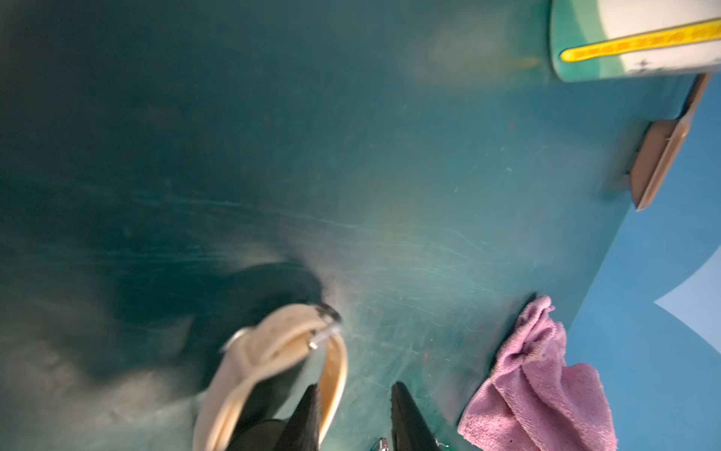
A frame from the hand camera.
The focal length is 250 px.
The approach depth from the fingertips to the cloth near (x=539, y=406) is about 91 mm.
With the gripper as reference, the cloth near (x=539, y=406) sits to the right.
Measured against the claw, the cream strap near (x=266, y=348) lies left.
